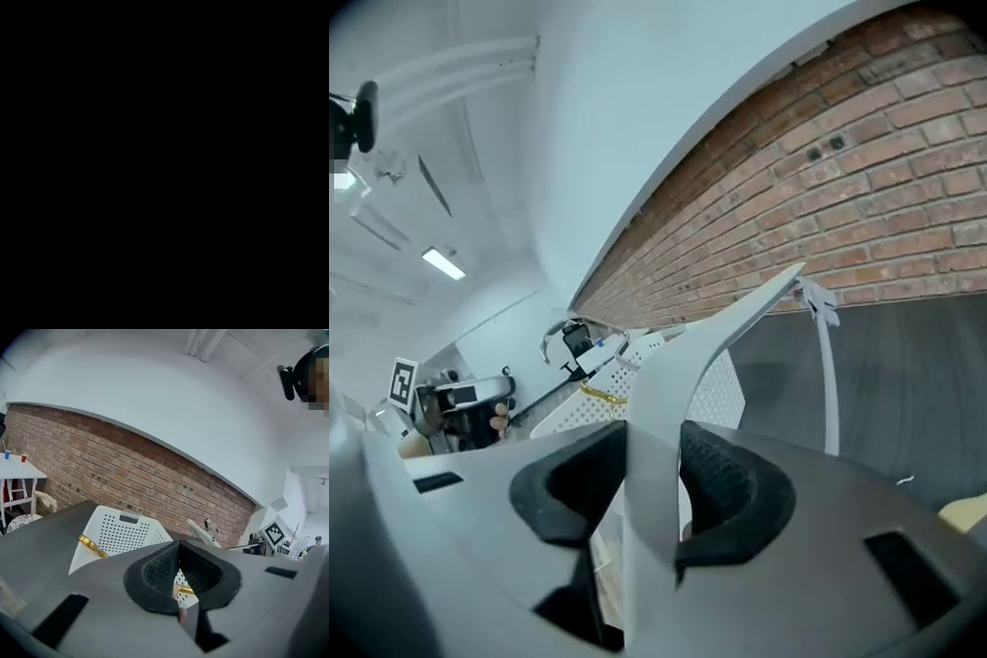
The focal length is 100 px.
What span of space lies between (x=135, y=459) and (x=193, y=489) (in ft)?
1.922

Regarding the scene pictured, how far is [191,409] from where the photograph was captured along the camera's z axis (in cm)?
64.6

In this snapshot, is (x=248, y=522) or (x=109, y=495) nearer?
(x=109, y=495)

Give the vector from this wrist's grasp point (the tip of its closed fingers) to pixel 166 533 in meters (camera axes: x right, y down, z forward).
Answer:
(-0.020, 0.099, 0.250)

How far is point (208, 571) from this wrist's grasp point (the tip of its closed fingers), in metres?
0.053

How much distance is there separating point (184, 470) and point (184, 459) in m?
0.095

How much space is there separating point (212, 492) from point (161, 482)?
525 millimetres

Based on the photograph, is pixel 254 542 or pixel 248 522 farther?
pixel 248 522

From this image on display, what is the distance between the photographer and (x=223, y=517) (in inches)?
38.29

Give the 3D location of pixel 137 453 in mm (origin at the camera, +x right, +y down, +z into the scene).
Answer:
(-236, -338, 787)

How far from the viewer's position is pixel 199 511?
92.0 centimetres

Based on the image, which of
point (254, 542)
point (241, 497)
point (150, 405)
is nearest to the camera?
point (254, 542)

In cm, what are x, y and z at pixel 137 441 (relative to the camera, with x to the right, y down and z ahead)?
(-24.2, -44.5, 77.2)

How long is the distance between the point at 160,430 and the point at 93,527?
718mm

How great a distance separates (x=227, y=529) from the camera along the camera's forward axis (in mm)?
1004

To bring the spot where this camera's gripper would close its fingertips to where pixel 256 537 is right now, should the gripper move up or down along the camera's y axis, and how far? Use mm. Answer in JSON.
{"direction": "down", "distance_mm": 83}

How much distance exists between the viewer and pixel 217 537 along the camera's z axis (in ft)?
3.269

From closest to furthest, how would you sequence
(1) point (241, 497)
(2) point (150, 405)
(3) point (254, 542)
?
(3) point (254, 542), (2) point (150, 405), (1) point (241, 497)

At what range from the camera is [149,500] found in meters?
0.849

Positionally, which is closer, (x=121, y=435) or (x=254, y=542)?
(x=254, y=542)

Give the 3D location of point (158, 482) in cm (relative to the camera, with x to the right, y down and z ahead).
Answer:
(-4.8, -9.2, 84.0)

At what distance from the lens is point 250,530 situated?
39.01 inches

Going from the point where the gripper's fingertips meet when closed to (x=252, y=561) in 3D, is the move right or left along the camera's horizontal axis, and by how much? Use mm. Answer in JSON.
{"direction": "right", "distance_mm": 32}

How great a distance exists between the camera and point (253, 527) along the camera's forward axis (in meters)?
0.960

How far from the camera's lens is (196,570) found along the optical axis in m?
0.070

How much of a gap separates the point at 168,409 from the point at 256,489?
48.17 inches

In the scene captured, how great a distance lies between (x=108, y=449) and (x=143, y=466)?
349 mm
